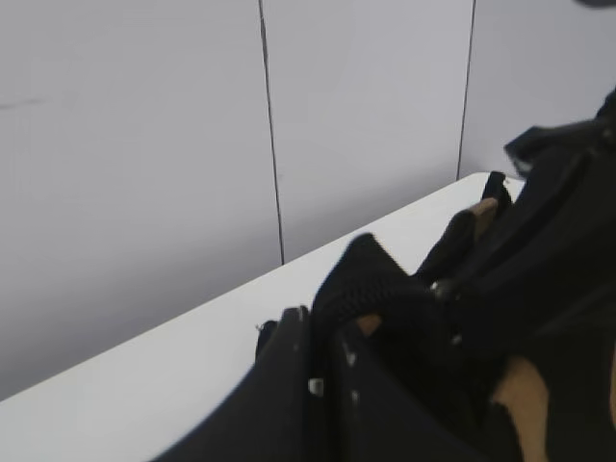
Distance to the spot at [166, 18] exceeds distance to the spot at [15, 32] by how much? Use centimetres. Format: JSON Answer: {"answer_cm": 8.1}
Compare the depth of the spot at [79, 436] and the spot at [125, 165]. Which is farther? Format: JSON Answer: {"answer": "spot at [125, 165]"}
Checking: how far is the spot at [485, 167] from my camera right now? Use centimetres. Format: JSON Answer: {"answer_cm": 89.3}
Work out how far the spot at [371, 386] is from the camera's viewpoint. Use centimetres. Format: JSON Answer: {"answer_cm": 8.2}
Q: distance between the spot at [166, 18] and the spot at [79, 436]? Use centimetres. Format: JSON Answer: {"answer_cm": 39.3}
What's the length of the vector from the spot at [15, 32] to the spot at [485, 167]? Use centimetres. Format: JSON Answer: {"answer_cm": 76.1}
